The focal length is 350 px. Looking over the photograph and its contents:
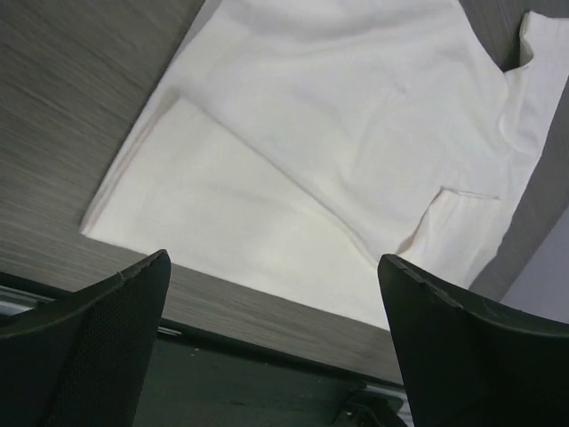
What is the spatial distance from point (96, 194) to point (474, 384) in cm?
25.4

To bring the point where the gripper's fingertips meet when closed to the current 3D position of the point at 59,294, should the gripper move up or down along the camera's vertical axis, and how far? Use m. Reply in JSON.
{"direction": "down", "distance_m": 0.042}

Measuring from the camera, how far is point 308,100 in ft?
1.025

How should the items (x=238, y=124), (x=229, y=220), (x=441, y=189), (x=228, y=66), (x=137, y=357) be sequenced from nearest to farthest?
1. (x=137, y=357)
2. (x=228, y=66)
3. (x=238, y=124)
4. (x=229, y=220)
5. (x=441, y=189)

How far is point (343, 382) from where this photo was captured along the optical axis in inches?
21.22

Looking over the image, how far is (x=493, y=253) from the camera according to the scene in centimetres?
64.9

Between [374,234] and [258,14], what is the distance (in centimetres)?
28.2

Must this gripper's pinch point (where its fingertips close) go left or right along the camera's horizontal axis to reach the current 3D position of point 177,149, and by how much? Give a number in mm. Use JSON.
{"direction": "left", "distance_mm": 80}

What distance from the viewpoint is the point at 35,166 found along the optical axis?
0.224 m

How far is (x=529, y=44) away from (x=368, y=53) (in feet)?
0.903

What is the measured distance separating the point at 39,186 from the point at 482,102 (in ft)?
1.596

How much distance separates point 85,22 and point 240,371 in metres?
0.364

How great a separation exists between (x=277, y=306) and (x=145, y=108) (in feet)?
0.825

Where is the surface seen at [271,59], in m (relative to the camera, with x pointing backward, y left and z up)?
(-0.279, 0.011, 0.125)

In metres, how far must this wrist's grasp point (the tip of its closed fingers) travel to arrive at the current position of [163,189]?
0.161

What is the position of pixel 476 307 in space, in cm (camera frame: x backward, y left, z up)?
(-8.7, -4.8, -2.3)

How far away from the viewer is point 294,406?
495 mm

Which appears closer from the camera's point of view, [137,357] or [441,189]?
[137,357]

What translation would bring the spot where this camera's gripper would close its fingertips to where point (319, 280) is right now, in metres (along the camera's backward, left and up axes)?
(-0.269, -0.044, -0.060)

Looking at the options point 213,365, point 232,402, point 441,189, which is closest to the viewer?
point 213,365

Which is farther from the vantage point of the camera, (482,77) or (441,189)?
(441,189)

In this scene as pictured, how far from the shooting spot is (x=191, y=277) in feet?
1.051

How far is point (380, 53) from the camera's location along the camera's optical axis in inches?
13.13

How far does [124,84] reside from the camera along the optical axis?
0.763 feet

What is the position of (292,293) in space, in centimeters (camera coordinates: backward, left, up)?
(-40.2, -0.9, -8.9)

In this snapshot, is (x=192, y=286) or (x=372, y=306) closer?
(x=192, y=286)

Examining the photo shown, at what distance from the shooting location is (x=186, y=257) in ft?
1.015
